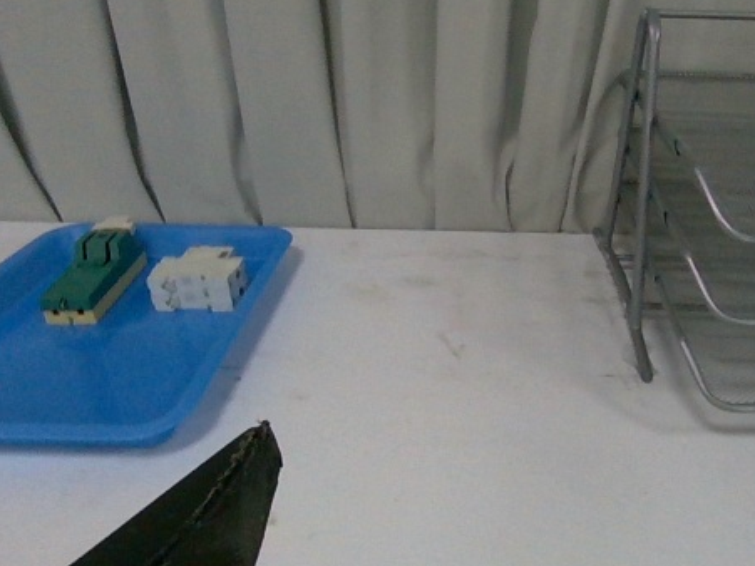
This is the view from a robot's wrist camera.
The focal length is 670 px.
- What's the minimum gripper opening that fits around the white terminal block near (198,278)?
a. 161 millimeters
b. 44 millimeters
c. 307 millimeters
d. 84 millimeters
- d. 84 millimeters
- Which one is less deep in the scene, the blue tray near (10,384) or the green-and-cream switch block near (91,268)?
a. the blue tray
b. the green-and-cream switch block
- a. the blue tray
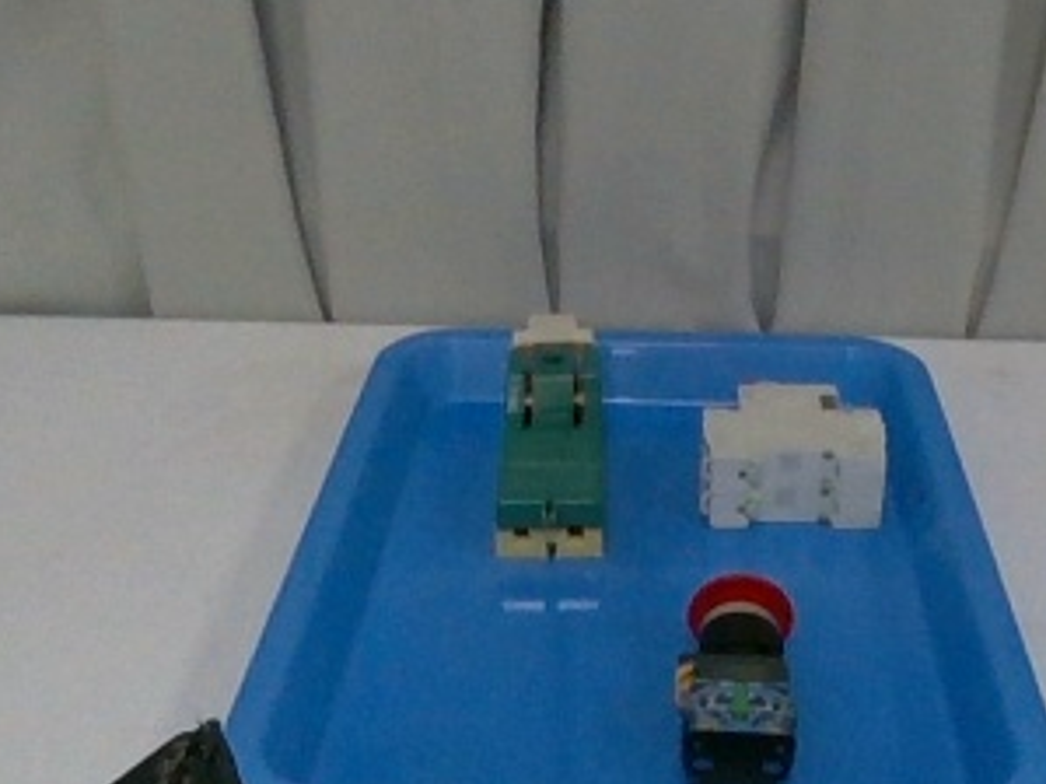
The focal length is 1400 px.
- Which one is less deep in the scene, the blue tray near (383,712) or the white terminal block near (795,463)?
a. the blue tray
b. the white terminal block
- a. the blue tray
